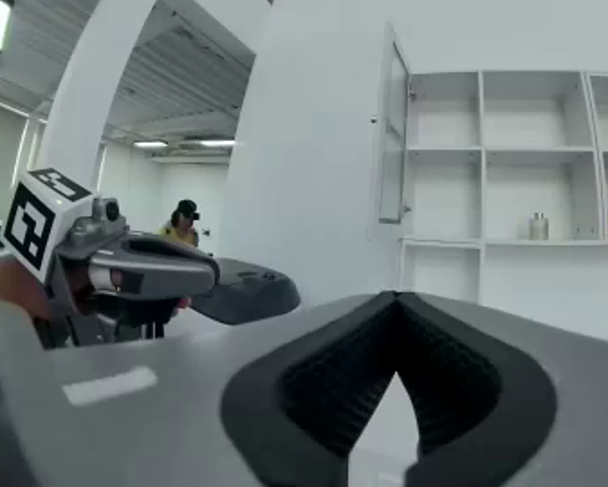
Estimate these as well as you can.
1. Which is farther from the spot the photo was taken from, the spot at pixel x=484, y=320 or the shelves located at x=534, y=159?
The shelves located at x=534, y=159
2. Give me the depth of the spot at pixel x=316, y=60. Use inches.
Approximately 51.5 in
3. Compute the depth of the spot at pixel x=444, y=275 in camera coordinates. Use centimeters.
Approximately 101.4 cm
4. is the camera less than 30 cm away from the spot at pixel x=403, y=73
Nope
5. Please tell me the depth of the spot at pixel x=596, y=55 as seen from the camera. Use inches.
Approximately 21.1 in
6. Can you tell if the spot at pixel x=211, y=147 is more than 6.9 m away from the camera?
Nope
